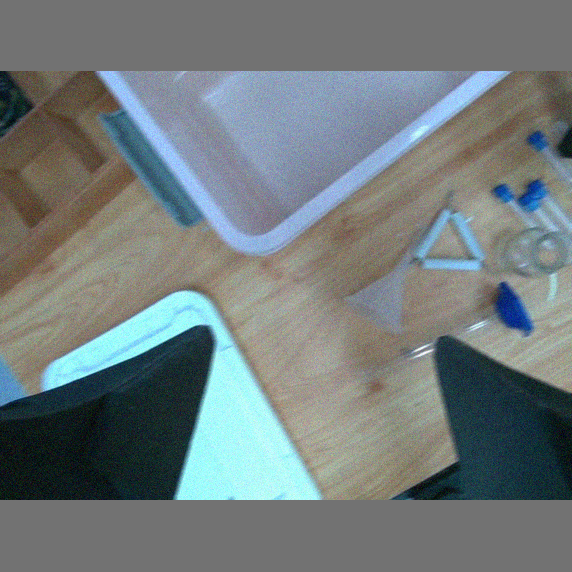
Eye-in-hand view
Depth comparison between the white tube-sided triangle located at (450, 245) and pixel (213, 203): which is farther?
white tube-sided triangle located at (450, 245)
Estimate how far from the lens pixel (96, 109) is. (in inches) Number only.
16.9
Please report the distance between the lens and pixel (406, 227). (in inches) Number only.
15.2
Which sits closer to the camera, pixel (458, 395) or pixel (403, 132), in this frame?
pixel (458, 395)
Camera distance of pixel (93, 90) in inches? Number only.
16.2
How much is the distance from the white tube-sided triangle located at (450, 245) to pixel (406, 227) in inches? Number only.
1.9
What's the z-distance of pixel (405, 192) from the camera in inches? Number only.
15.1
